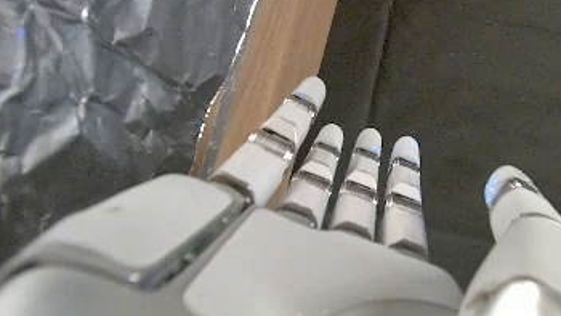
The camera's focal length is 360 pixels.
The depth at the surface at (x=161, y=127) is 8.0 inches.
The surface at (x=399, y=103) appears at a camera distance of 19.1 inches.
The surface at (x=342, y=36) is at a depth of 20.1 inches.
The depth of the surface at (x=161, y=174) is 8.4 inches.
Relative to the camera, the surface at (x=127, y=24) sits at a depth of 6.6 inches.
Relative to the camera, the surface at (x=177, y=170) sits at a depth of 8.9 inches.
The z-distance from the camera to the surface at (x=507, y=10) is 18.0 inches.
